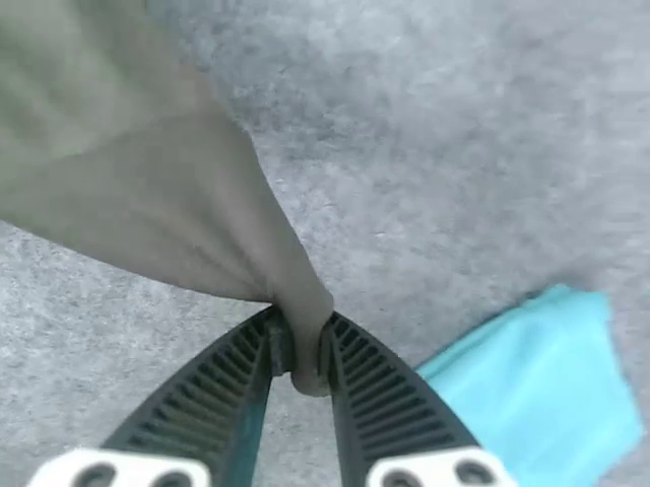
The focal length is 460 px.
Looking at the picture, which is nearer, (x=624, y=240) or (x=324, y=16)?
(x=324, y=16)

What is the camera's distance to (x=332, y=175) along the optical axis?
264 mm

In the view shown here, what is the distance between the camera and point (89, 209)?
0.634 ft

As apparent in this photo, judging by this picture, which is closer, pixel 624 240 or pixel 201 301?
pixel 201 301

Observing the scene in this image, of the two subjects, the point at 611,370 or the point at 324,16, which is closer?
the point at 324,16

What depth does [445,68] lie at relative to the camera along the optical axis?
0.870 ft

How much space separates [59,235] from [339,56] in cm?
16.7

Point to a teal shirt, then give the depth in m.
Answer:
(538, 385), 0.288 m

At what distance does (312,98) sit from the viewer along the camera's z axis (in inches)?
10.02

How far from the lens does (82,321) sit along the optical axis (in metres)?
0.25

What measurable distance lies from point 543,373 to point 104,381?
10.24 inches

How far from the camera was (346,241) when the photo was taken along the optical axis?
0.27 m

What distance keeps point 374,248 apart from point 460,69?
11.5 cm

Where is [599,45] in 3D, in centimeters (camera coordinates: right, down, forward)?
(16.2, -12.2, 28.1)

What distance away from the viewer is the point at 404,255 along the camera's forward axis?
0.919 feet

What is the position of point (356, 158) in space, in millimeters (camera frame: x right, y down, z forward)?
(13, -50, 265)

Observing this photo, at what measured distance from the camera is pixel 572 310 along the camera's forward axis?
0.892 ft
